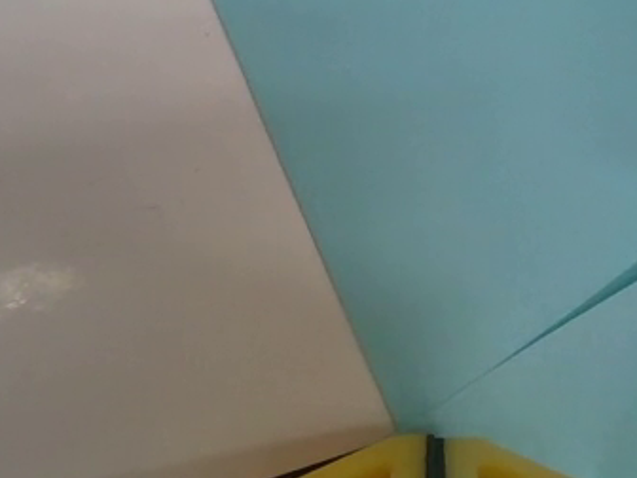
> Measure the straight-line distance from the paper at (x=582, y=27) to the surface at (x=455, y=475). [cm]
They're about 6.1 centimeters apart.
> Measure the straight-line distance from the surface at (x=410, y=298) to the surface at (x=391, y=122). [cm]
They're about 2.3 centimeters apart.
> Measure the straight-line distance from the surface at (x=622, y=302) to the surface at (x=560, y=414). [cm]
They're about 1.7 centimeters apart.
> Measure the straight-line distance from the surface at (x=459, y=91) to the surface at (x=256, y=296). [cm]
They're about 3.7 centimeters apart.
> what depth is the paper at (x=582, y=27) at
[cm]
9.8 centimeters.
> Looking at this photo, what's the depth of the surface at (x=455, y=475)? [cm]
Approximately 7.9 centimeters.
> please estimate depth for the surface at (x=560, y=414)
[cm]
The depth is 9.7 centimeters.
